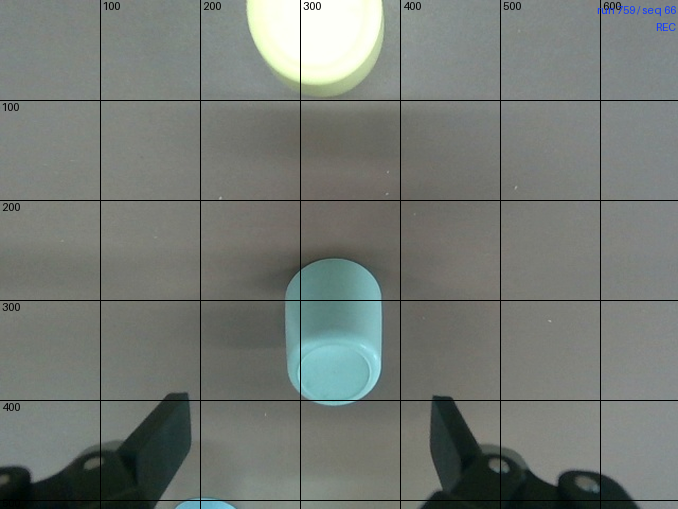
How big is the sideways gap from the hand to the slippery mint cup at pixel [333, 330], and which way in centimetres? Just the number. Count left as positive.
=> -0.7
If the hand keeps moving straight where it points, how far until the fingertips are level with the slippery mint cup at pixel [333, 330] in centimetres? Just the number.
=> 7.6
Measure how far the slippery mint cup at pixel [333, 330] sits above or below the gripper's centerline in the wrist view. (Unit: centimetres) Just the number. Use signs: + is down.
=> -0.8
